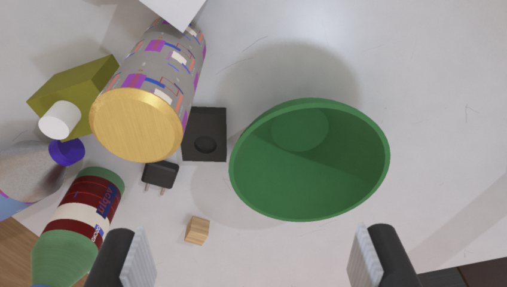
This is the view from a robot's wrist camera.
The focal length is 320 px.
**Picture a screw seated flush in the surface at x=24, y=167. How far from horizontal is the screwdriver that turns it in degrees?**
48

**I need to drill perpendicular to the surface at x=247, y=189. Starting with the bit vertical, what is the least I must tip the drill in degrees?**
70

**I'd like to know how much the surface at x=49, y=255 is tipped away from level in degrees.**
63

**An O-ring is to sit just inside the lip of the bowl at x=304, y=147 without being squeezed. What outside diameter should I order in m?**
0.14

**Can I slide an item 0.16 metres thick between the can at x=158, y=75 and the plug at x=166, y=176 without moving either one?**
no

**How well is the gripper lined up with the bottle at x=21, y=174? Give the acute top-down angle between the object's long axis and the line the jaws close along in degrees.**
31

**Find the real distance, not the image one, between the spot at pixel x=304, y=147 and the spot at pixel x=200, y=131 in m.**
0.12

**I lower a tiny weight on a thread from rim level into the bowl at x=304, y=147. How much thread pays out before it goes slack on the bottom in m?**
0.06

